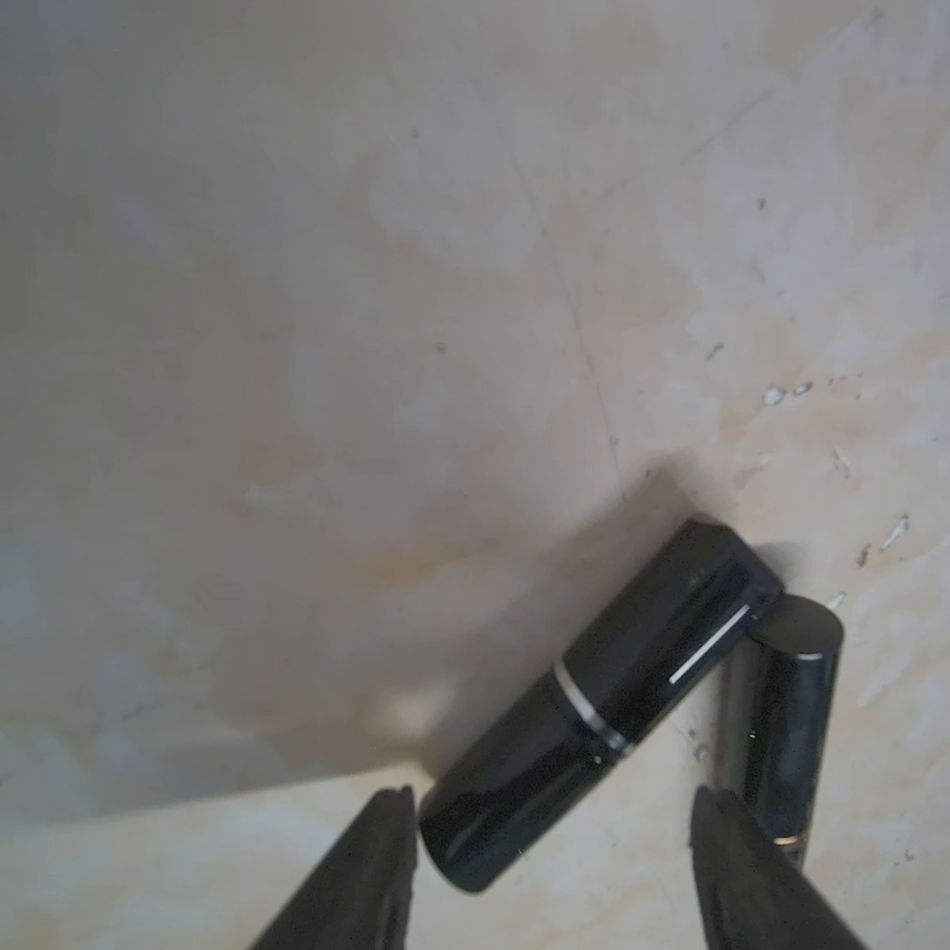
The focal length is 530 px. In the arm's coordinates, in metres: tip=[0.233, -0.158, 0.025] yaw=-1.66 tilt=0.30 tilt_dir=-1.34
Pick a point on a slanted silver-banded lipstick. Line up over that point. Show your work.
Slanted silver-banded lipstick: pixel (608, 699)
Where the gripper would land: (539, 804)
Gap right in the picture ≈ 0.013 m
Gap up in the picture ≈ 0.018 m
Picture right, in the arm's axes = (cos(yaw), sin(yaw)) = (cos(-1.66), sin(-1.66)) = (-0.089, -0.996)
Picture up, in the arm's axes = (-sin(yaw), cos(yaw)) = (0.996, -0.089)
Move = gap right × picture right + gap up × picture up = 0.013 × (-0.089, -0.996) + 0.018 × (0.996, -0.089) = (0.017, -0.015) m
Target = tip + move = (0.233, -0.158) + (0.017, -0.015) = (0.250, -0.173) m
Distance to move = √(0.017² + (-0.015)²) = 0.023 m
Already lined up (within 0.02 m)? 0.023 ≥ 0.02, so no
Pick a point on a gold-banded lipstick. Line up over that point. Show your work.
Gold-banded lipstick: pixel (784, 723)
Where the gripper would land: (539, 804)
Gap right in the picture ≈ 0.051 m
Gap up in the picture ≈ 0.006 m
Picture right, in the arm's axes = (cos(yaw), sin(yaw)) = (cos(-1.66), sin(-1.66)) = (-0.089, -0.996)
Picture up, in the arm's axes = (-sin(yaw), cos(yaw)) = (0.996, -0.089)
Move = gap right × picture right + gap up × picture up = 0.051 × (-0.089, -0.996) + 0.006 × (0.996, -0.089) = (0.001, -0.051) m
Target = tip + move = (0.233, -0.158) + (0.001, -0.051) = (0.234, -0.209) m
Distance to move = √(0.001² + (-0.051)²) = 0.051 m
Already lined up (within 0.02 m)? 0.051 ≥ 0.02, so no
